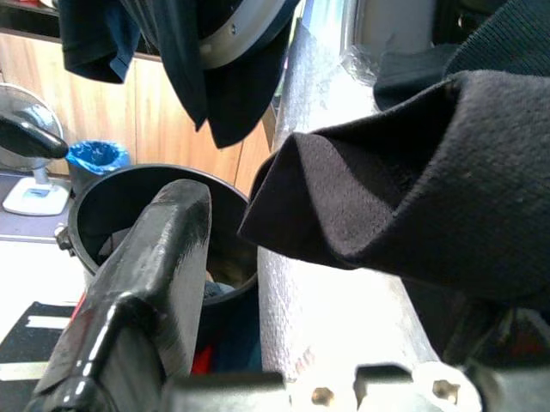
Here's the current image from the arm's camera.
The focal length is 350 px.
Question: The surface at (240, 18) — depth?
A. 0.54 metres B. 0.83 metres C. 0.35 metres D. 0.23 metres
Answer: C.

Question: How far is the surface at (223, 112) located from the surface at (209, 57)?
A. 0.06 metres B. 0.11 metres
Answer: A.

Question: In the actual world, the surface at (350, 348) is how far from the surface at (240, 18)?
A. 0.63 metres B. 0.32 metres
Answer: B.

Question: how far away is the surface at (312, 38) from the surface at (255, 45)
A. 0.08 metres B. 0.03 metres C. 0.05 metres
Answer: A.

